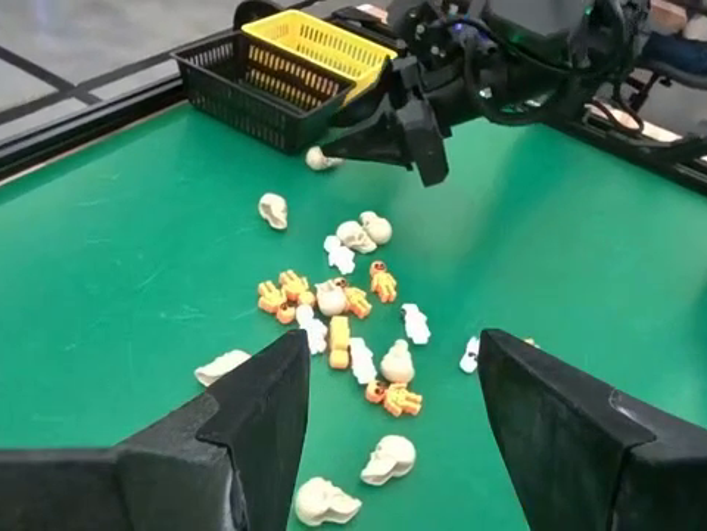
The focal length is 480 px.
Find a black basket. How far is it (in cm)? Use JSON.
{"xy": [243, 67], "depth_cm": 53.4}
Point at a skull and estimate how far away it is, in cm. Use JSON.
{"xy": [391, 463], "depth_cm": 26.3}
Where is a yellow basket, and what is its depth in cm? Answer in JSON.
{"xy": [351, 56], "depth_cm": 57.5}
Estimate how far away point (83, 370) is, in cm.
27.4
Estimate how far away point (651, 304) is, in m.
0.43
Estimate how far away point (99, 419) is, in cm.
25.7
